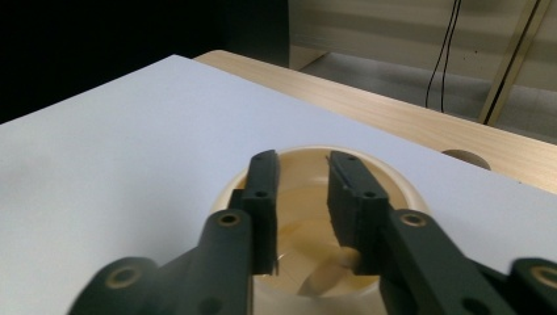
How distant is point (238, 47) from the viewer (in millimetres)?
1104

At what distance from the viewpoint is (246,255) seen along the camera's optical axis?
5.7 cm

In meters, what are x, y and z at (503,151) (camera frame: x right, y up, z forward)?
(0.236, 0.005, 0.296)

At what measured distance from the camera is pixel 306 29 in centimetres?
161.4

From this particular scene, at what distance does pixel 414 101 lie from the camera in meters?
1.437

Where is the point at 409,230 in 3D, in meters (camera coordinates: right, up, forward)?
(0.029, -0.017, 0.064)

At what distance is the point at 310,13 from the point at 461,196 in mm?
1535

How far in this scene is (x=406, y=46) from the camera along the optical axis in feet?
4.258

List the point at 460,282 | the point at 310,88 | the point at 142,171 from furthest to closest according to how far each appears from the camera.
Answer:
the point at 310,88 → the point at 142,171 → the point at 460,282

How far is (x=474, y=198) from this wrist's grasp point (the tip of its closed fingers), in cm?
19.6

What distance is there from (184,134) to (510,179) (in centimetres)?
33.9

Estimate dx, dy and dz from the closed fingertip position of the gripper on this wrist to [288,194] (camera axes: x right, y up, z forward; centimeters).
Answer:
(-0.3, -1.7, 6.0)

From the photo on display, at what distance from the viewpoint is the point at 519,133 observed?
1220 millimetres

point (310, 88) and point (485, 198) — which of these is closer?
point (485, 198)

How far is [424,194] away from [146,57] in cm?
84.7

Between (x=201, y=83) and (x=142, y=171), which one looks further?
(x=201, y=83)

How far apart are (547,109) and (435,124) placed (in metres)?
1.163

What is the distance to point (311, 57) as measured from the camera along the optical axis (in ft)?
6.624

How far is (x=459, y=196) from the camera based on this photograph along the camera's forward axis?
0.776 feet

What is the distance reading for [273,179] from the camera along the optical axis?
8.8cm

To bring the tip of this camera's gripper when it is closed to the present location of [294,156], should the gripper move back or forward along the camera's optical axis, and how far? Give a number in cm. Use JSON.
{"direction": "forward", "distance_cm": 4.1}

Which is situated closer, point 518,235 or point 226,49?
point 518,235

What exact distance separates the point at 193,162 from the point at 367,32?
134.4cm

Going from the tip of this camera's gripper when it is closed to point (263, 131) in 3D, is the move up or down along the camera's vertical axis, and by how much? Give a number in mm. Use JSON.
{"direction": "up", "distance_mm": 36}

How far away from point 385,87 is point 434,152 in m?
1.445

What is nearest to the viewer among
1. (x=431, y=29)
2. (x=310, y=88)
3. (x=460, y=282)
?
(x=460, y=282)

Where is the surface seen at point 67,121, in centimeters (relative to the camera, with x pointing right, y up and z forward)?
(-31.3, 5.2, 42.0)
